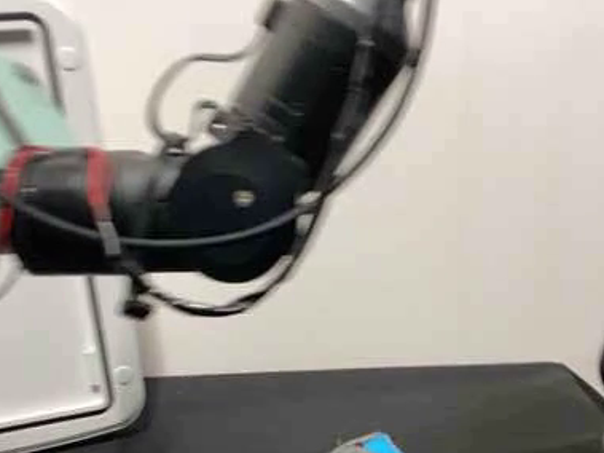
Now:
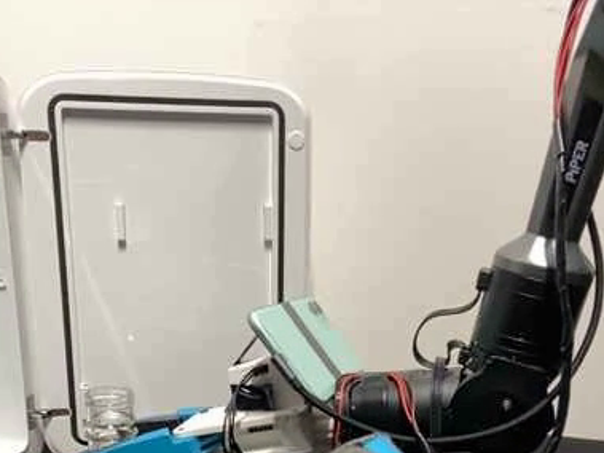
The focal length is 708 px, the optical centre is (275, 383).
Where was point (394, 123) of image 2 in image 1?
[205, 30]
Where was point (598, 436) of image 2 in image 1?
[467, 360]
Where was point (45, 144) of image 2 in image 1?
out of view
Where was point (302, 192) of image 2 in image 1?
[89, 119]
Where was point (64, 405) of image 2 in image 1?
out of view
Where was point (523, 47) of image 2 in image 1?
out of view
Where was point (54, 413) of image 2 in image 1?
out of view
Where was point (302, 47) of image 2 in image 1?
out of view
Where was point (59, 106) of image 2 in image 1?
out of view
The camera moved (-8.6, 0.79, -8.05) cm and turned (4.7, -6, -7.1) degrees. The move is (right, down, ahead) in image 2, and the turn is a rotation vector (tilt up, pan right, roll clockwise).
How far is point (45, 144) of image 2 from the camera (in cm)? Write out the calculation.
Same point in image 1: out of view, so can't triangulate
Depth ≈ 62.8 cm
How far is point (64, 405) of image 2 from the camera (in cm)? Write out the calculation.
Same point in image 1: out of view, so can't triangulate
Depth ≈ 68.1 cm
